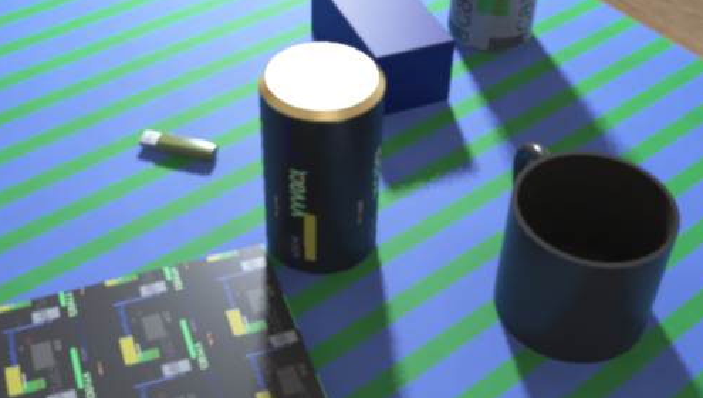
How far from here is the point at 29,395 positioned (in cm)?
49.7

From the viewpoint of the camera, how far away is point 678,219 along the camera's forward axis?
510 millimetres

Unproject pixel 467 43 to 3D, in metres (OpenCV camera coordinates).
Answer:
(0.088, -0.117, 0.747)

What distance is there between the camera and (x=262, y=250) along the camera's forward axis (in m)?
0.572

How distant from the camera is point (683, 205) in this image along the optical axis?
63.1 cm

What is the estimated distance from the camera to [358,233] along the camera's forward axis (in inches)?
22.14

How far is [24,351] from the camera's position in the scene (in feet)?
1.695

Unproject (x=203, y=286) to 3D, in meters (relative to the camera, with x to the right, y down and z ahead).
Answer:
(-0.081, 0.048, 0.551)

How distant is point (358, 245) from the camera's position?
1.867 ft

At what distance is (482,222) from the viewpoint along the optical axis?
0.615 meters

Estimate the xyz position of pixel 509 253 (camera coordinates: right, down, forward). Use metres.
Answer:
(0.084, 0.029, 0.527)

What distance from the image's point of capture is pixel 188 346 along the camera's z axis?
1.710 feet
